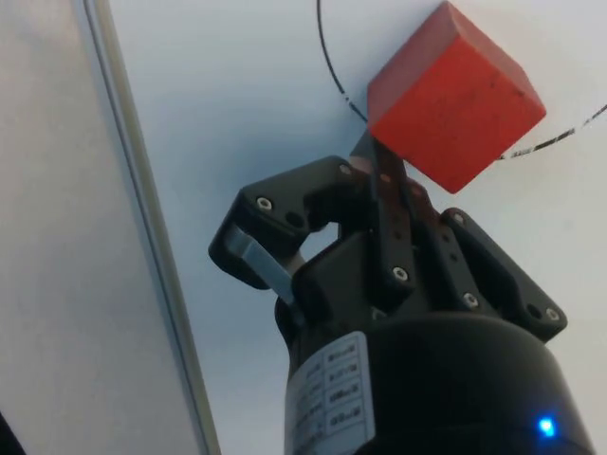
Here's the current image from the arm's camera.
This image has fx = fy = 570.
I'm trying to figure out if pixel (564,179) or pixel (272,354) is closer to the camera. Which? Pixel (564,179), I think.
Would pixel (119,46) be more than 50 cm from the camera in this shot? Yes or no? No
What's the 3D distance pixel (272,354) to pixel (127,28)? It comes to 22.7 cm.
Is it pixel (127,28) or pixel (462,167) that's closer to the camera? Pixel (462,167) sits closer.
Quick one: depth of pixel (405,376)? Somewhere near 10.6 cm.
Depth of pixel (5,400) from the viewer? Roughly 45.9 cm from the viewpoint.
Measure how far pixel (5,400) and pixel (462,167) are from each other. 41.3 cm
